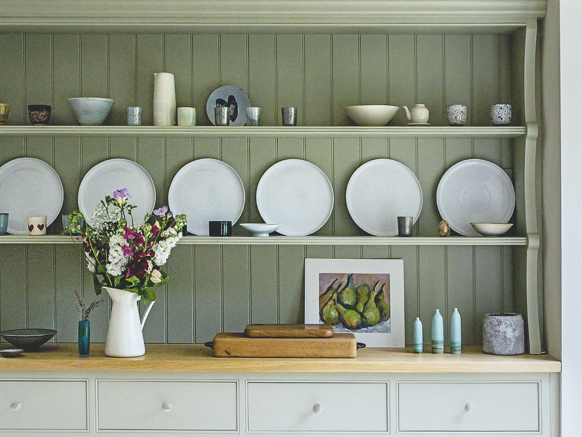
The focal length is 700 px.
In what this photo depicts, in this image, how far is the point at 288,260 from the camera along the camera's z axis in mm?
2954

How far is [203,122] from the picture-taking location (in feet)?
9.71

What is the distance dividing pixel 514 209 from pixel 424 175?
1.31 ft

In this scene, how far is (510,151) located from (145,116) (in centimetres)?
155

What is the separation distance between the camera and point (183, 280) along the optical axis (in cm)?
294

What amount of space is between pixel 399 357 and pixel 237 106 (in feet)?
3.98

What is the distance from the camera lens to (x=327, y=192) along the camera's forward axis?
295 centimetres

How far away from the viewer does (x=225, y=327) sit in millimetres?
2947

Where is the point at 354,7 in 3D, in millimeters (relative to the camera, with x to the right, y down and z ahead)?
(245, -809, 2688)

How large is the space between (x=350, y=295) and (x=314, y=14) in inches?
44.9

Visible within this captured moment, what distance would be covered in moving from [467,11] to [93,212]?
1.70 m

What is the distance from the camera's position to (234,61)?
2956 mm

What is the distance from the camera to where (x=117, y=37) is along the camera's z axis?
9.68 feet

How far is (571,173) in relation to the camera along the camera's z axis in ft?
8.40

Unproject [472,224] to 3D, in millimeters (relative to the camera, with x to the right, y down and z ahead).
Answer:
(724, 25, 2802)

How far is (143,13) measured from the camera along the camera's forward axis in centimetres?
268

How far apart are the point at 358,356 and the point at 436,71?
124 centimetres

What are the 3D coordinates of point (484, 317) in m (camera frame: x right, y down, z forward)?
(0.76, 0.39, 2.75)
